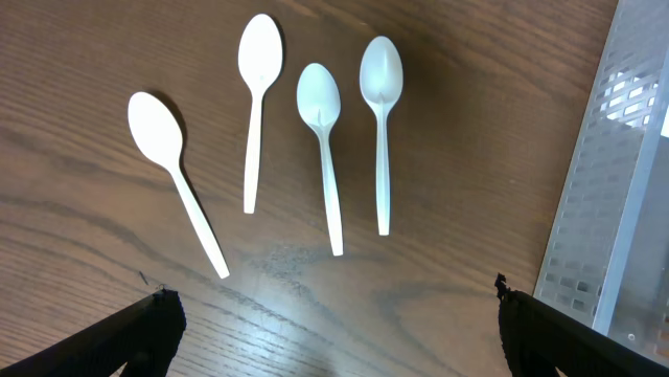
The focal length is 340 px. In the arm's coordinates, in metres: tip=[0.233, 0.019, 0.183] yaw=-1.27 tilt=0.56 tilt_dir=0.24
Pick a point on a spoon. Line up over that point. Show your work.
Spoon: pixel (154, 126)
Where the gripper would land: (326, 251)
Error right in the image: about -0.146 m
Error up in the image: about 0.102 m
Image right, in the arm's axes = (cos(yaw), sin(yaw)) = (cos(-1.27), sin(-1.27)) = (0.296, -0.955)
Image up, in the arm's axes = (-sin(yaw), cos(yaw)) = (0.955, 0.296)
Move = error right * image right + error up * image up = -0.146 * (0.296, -0.955) + 0.102 * (0.955, 0.296) = (0.054, 0.170) m
New position = tip + move = (0.233, 0.019) + (0.054, 0.170) = (0.287, 0.189) m
Distance to move = sqrt(0.054^2 + 0.170^2) = 0.178 m
Lined up already (within 0.02 m)? 0.178 >= 0.02, so no
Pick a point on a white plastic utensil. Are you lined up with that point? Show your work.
White plastic utensil: pixel (261, 47)
Where the gripper would land: (326, 251)
Error right in the image: about -0.059 m
Error up in the image: about 0.173 m
Image right, in the arm's axes = (cos(yaw), sin(yaw)) = (cos(-1.27), sin(-1.27)) = (0.296, -0.955)
Image up, in the arm's axes = (-sin(yaw), cos(yaw)) = (0.955, 0.296)
Move = error right * image right + error up * image up = -0.059 * (0.296, -0.955) + 0.173 * (0.955, 0.296) = (0.148, 0.108) m
New position = tip + move = (0.233, 0.019) + (0.148, 0.108) = (0.381, 0.127) m
Distance to move = sqrt(0.148^2 + 0.108^2) = 0.183 m
Lined up (within 0.02 m)? 0.183 >= 0.02, so no
